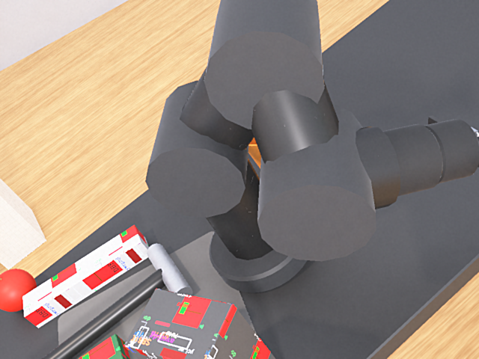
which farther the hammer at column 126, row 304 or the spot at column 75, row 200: spot at column 75, row 200
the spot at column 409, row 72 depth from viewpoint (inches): 35.0
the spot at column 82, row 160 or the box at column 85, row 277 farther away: spot at column 82, row 160
